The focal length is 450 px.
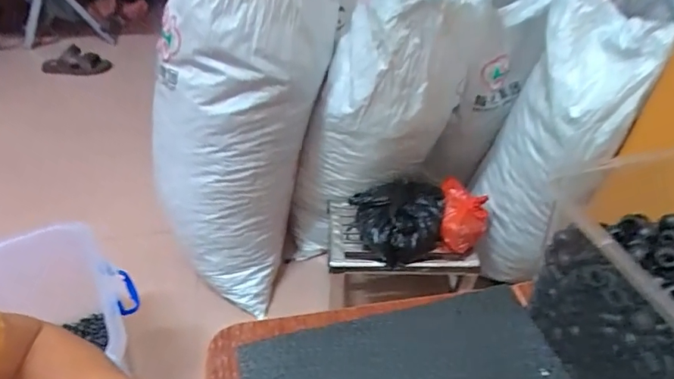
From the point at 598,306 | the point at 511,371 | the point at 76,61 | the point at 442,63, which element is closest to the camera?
the point at 598,306

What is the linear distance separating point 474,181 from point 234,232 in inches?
21.23

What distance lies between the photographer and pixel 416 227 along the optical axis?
2.904 feet

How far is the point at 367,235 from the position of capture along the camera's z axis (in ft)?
2.886

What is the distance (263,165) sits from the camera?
0.890 meters

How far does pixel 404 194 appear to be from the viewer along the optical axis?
915mm

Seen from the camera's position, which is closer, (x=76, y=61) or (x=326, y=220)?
(x=326, y=220)

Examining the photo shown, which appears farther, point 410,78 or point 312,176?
point 312,176

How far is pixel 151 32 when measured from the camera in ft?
7.283

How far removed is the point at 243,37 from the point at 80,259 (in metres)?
0.469

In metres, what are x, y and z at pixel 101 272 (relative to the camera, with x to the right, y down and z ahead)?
(-0.404, 0.142, 0.772)

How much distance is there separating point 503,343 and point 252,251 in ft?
2.252

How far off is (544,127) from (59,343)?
69.3 cm

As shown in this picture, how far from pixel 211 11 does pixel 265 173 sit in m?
0.317

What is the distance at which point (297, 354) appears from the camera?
1.163ft

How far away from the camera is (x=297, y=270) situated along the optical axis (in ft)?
3.803

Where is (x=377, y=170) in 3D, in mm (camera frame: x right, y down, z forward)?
(85, -39, 944)

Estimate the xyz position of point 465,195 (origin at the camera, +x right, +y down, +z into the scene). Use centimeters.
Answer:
(26.4, 1.3, 92.7)

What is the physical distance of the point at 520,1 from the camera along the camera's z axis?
0.884m

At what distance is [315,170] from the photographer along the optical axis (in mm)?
1023

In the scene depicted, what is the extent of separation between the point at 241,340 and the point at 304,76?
1.804 feet

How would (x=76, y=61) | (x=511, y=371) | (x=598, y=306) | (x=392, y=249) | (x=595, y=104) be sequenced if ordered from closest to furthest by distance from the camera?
(x=598, y=306)
(x=511, y=371)
(x=595, y=104)
(x=392, y=249)
(x=76, y=61)
